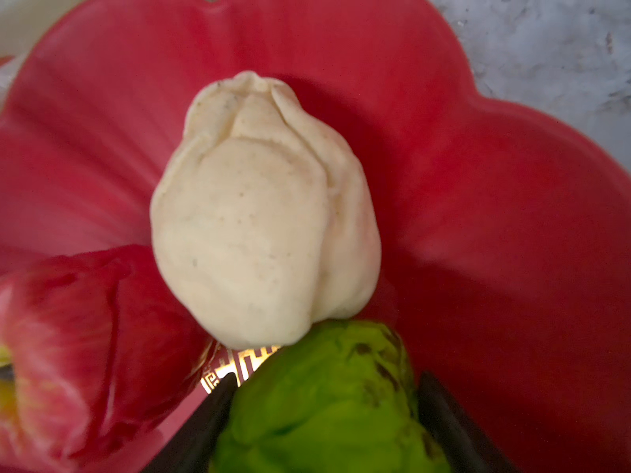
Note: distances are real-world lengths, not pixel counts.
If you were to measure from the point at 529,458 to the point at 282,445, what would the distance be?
7.3 cm

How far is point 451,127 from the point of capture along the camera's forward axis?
7.6 centimetres

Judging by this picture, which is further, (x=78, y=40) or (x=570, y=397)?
(x=78, y=40)

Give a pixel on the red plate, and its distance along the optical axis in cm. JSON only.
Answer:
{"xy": [530, 205], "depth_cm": 7.2}

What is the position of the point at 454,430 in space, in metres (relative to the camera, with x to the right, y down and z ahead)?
(0.036, 0.047, 0.067)

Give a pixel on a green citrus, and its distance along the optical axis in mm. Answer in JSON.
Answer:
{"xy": [325, 401], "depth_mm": 65}

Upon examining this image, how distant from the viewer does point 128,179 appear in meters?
0.127

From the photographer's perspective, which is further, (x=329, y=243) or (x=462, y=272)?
(x=462, y=272)

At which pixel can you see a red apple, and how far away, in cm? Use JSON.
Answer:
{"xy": [71, 340], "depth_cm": 7.0}

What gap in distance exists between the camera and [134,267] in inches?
3.41

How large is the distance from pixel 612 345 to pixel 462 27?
132mm

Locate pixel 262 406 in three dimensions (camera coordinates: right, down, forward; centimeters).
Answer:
(-1.3, 4.0, 6.8)

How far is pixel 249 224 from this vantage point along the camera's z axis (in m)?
0.063

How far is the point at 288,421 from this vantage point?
6.4 centimetres

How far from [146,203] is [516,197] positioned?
0.500 feet

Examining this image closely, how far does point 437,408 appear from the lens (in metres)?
0.076

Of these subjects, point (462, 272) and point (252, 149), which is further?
point (462, 272)

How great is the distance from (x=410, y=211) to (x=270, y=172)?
59 mm

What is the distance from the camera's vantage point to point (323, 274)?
7.2 centimetres

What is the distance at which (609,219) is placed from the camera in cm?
6.2
